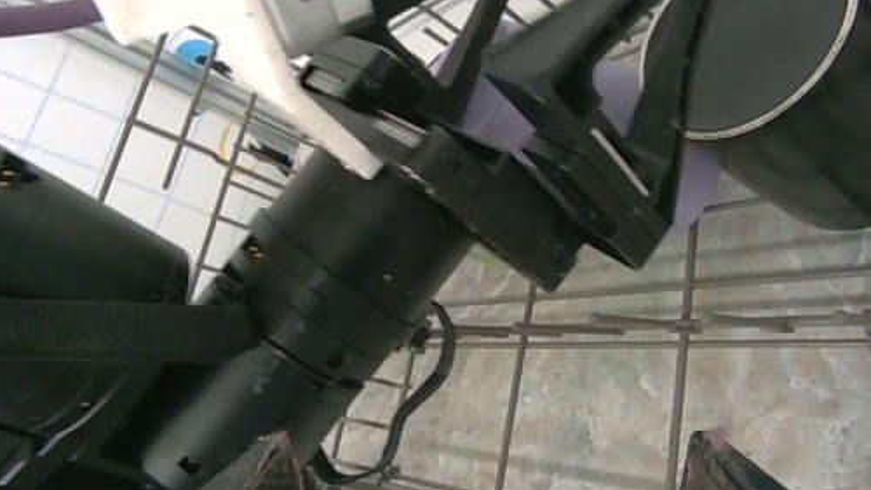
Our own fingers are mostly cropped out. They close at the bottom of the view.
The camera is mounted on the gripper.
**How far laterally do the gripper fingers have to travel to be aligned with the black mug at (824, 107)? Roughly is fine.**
Right 10 centimetres

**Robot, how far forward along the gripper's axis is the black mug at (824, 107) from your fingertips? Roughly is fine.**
13 centimetres

